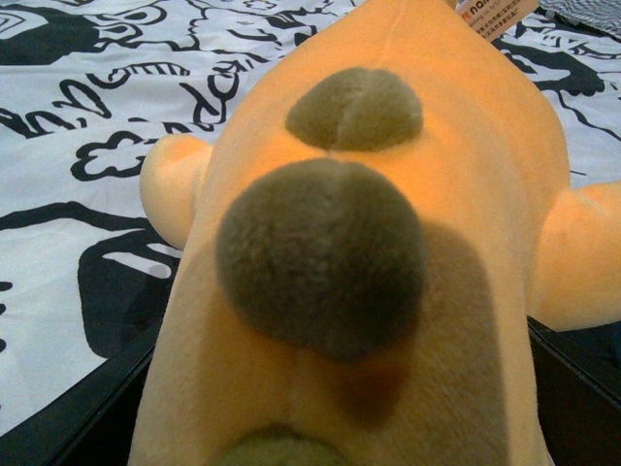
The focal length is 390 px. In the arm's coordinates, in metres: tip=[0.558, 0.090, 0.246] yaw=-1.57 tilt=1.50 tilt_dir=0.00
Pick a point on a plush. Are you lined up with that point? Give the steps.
Plush: pixel (335, 427)
Going straight down, the gripper lands at: (341, 324)
Offset right in the picture ≈ -0.005 m
Offset up in the picture ≈ -0.039 m
Picture right, in the arm's axes = (cos(yaw), sin(yaw)) = (cos(-1.57), sin(-1.57)) = (0.001, -1.000)
Picture up, in the arm's axes = (-sin(yaw), cos(yaw)) = (1.000, 0.001)
Move = offset right × picture right + offset up × picture up = -0.005 × (0.001, -1.000) + (-0.039) × (1.000, 0.001) = (-0.039, 0.005) m
New position = tip + move = (0.558, 0.090) + (-0.039, 0.005) = (0.519, 0.095) m
Length of the move = √((-0.039)² + 0.005²) = 0.039 m
Lined up (within 0.02 m)? 0.039 ≥ 0.02, so no
